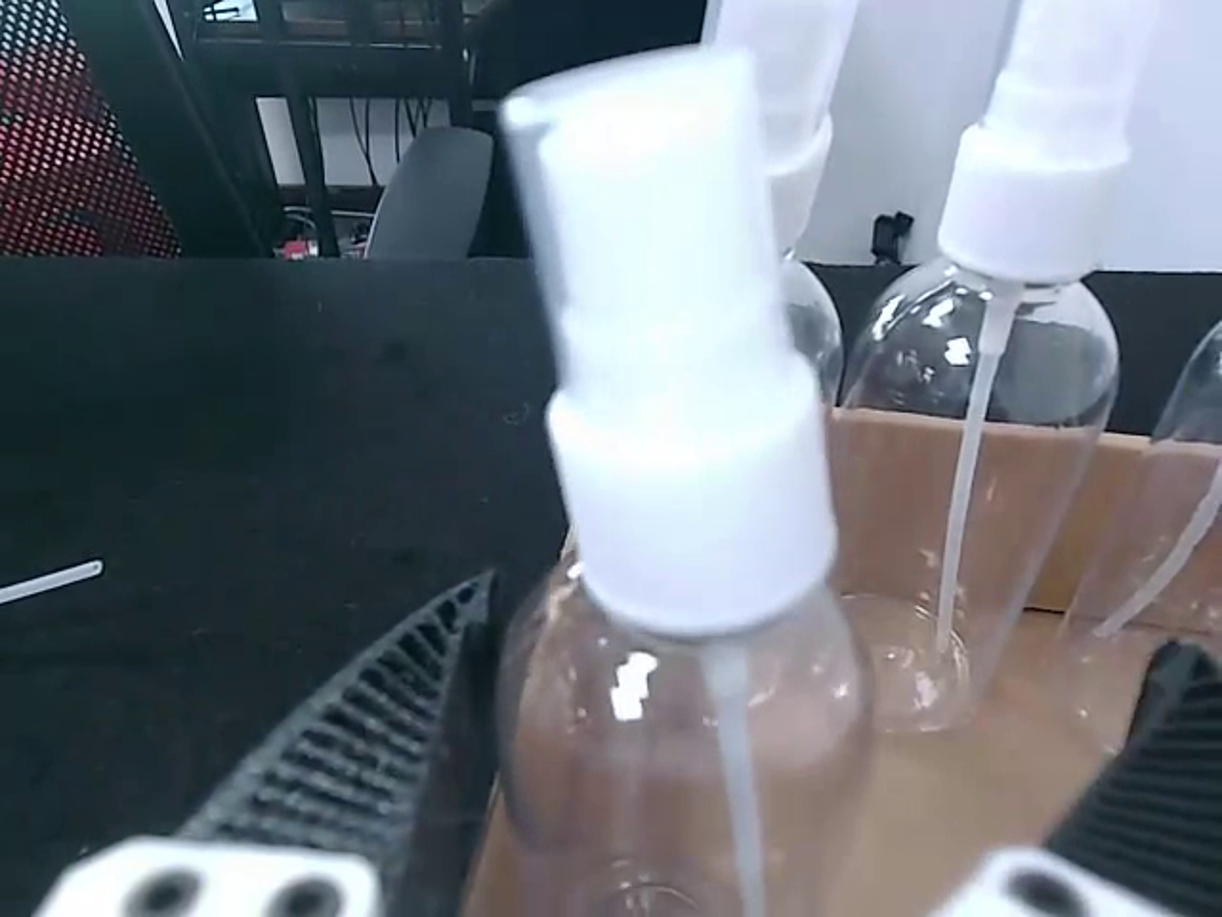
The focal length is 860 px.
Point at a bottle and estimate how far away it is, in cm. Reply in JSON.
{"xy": [982, 373], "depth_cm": 13.5}
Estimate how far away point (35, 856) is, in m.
0.164
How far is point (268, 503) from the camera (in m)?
0.232
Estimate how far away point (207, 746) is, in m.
0.180
